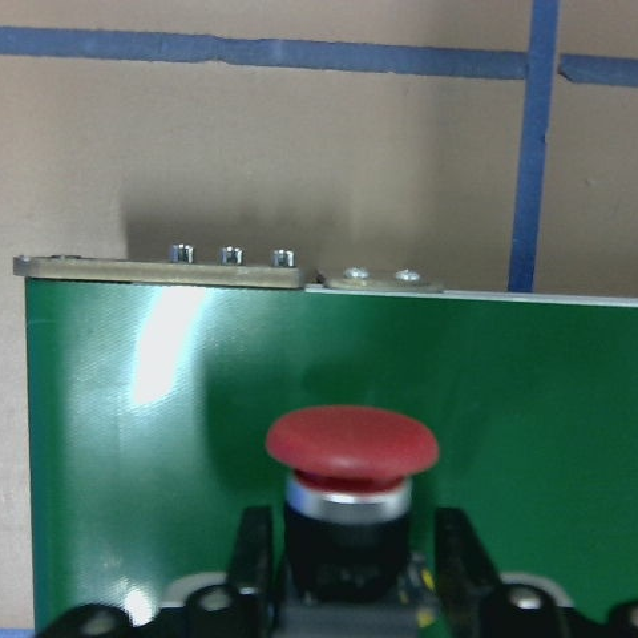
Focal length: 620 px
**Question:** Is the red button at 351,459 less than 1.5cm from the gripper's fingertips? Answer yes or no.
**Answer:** no

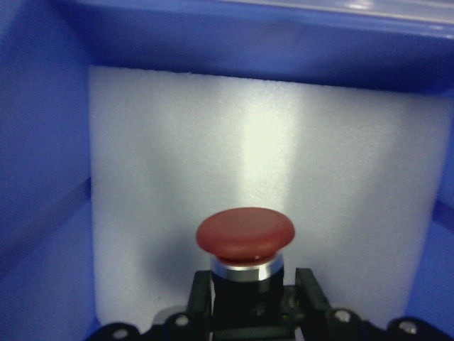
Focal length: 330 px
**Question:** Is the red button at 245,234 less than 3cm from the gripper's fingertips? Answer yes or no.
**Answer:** no

